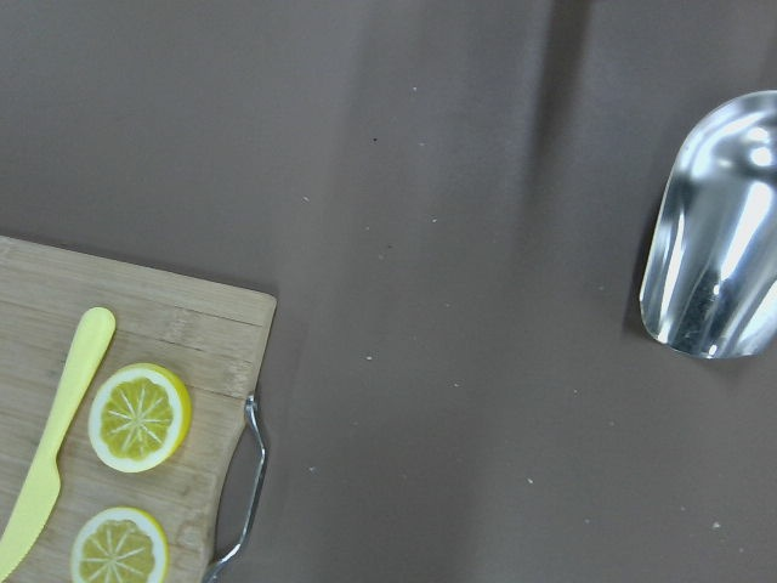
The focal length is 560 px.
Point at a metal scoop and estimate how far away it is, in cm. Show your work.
Pixel: (708, 294)
Endpoints: (708, 114), (708, 357)
Span in pixels = 357 - 114 = 243 px
True span ≈ 13.4 cm
Distance from the camera = focal length · true span / span in pixels = 560 · 13.4 / 243 = 30.9 cm
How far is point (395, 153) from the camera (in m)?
0.37
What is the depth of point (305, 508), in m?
0.34
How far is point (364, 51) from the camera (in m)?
0.38
